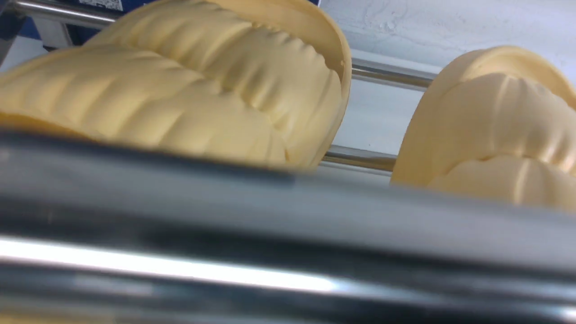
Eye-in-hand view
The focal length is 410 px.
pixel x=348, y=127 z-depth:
0.299 meters
